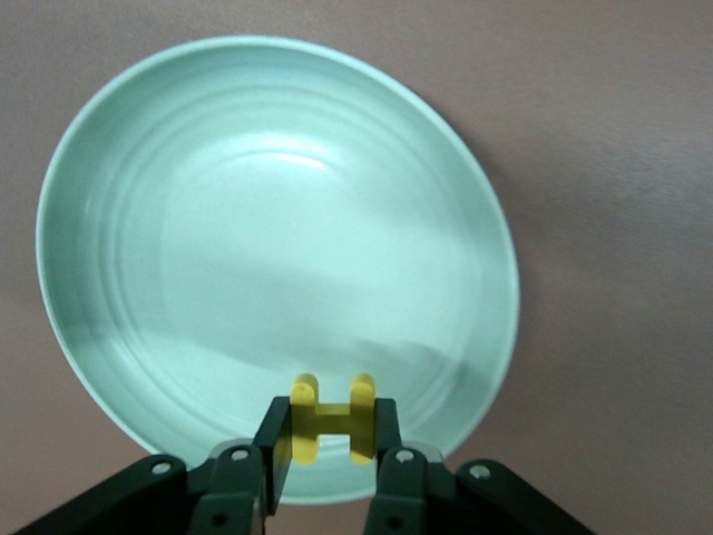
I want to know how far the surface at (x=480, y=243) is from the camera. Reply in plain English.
The depth at the surface at (x=480, y=243) is 6.4 inches.

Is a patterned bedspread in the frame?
no

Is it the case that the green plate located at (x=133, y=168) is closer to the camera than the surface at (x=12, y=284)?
yes

